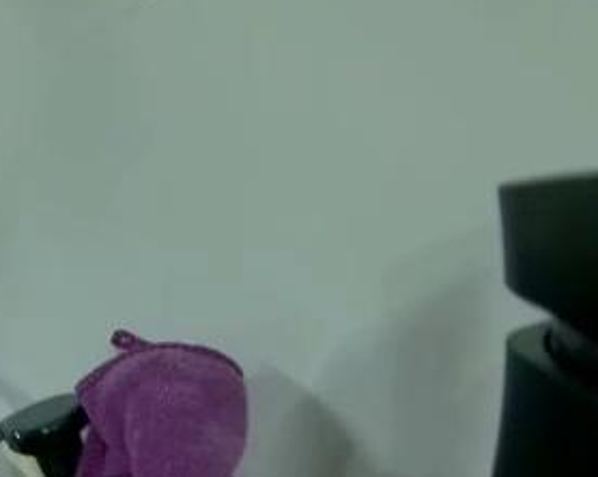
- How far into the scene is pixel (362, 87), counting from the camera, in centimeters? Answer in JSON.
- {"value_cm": 10.0}
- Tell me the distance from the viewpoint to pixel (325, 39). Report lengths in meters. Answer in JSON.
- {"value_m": 0.100}
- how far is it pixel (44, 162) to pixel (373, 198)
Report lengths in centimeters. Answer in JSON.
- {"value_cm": 12.8}
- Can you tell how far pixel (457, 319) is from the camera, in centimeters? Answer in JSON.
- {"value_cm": 10.1}
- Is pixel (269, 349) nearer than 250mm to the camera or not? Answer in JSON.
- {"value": true}
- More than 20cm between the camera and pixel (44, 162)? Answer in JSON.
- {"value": false}
